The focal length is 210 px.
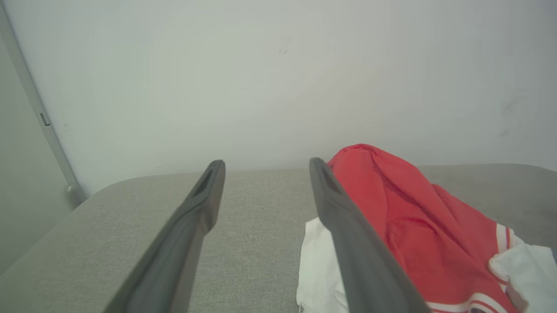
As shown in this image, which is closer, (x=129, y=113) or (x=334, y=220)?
(x=334, y=220)

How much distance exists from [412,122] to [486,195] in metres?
0.308

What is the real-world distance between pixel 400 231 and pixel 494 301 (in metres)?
0.106

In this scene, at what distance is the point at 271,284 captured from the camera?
23.3 cm

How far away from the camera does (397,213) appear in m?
0.311

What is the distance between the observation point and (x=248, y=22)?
1.678 ft

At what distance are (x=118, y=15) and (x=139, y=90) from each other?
0.177 metres

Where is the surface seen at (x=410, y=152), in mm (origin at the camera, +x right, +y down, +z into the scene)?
(425, 6, 669)

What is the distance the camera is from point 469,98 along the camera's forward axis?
614 millimetres

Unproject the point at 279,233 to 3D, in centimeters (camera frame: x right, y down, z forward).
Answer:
(0.4, 11.7, 29.8)

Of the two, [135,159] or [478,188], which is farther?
[135,159]

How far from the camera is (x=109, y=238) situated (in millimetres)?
301

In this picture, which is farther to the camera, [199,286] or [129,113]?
[129,113]

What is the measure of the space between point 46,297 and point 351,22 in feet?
2.398

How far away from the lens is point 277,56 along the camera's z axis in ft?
1.779

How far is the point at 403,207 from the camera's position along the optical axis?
1.042 ft

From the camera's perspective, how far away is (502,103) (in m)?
0.625

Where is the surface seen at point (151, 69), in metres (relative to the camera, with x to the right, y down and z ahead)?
(-0.321, -0.209, 0.536)

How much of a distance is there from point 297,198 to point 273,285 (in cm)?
16.1

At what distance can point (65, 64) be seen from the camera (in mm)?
515

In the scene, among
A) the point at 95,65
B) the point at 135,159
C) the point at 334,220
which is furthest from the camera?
the point at 135,159

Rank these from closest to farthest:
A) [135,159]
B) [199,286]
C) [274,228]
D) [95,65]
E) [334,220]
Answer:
[334,220]
[199,286]
[274,228]
[95,65]
[135,159]

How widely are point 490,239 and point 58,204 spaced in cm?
96.5
